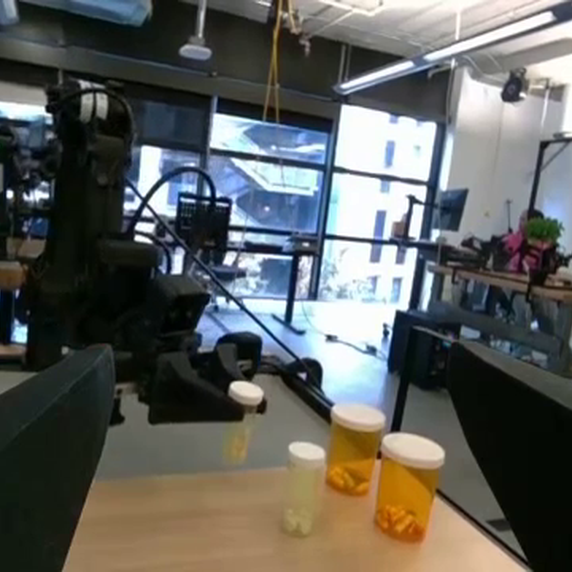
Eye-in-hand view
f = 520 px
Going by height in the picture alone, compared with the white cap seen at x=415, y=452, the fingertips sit higher.
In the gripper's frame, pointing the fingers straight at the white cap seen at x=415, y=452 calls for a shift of 11.4 centimeters right and 19.2 centimeters down.
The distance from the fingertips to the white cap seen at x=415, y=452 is 31.0 centimeters.
